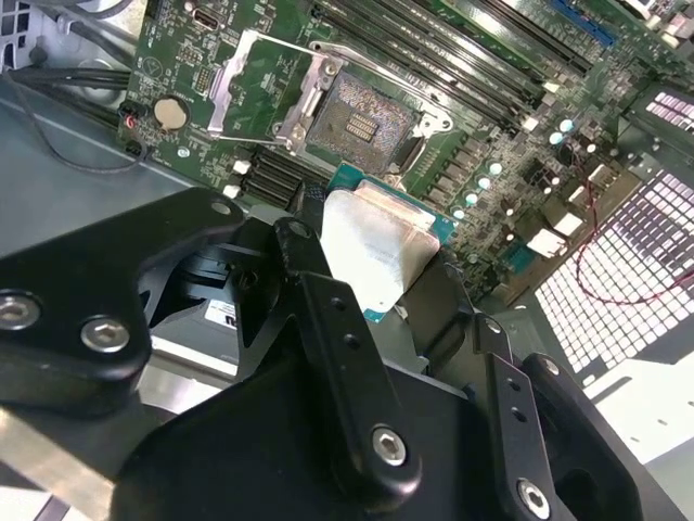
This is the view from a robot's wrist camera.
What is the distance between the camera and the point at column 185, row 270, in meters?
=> The camera is 0.100 m from the point at column 185, row 270.
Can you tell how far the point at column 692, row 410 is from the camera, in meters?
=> Close to 0.482 m.
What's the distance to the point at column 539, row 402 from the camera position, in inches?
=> About 4.2 in from the camera.
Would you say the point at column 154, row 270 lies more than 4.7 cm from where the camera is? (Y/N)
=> Y
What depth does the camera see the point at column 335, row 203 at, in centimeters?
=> The depth is 13.5 cm.
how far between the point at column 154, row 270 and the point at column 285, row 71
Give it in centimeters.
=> Just about 21.8 cm.
